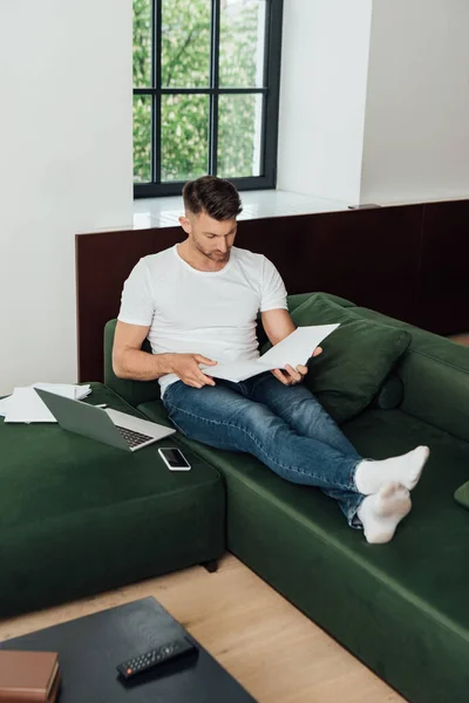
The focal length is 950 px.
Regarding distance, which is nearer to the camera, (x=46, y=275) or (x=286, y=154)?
(x=46, y=275)

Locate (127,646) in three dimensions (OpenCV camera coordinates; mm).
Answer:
(-222, 611, 1974)

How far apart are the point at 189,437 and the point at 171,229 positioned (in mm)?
1255

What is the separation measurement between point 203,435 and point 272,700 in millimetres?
907

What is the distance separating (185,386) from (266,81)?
2.43 m

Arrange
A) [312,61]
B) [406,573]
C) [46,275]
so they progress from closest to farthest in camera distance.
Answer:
[406,573] < [46,275] < [312,61]

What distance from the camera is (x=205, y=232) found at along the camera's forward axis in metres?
3.06

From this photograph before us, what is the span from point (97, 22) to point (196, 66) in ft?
3.25

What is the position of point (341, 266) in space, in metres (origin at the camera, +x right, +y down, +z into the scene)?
(0.52, -0.41, 4.63)

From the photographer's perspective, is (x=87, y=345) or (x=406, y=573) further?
(x=87, y=345)

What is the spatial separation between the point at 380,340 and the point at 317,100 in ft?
6.68

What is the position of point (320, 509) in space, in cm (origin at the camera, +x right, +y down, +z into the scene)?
(23, 43, 260)

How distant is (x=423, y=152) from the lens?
16.3ft

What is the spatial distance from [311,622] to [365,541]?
35 centimetres

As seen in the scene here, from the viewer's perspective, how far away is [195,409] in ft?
9.80

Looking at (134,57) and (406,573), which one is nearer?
(406,573)

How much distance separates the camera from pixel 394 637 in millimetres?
2289

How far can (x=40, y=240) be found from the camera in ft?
12.5

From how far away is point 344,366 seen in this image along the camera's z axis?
3180mm

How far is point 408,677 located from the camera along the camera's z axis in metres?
2.28

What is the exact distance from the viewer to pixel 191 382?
297 cm

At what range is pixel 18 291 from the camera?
12.5ft

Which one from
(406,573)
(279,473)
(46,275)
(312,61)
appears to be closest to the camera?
(406,573)
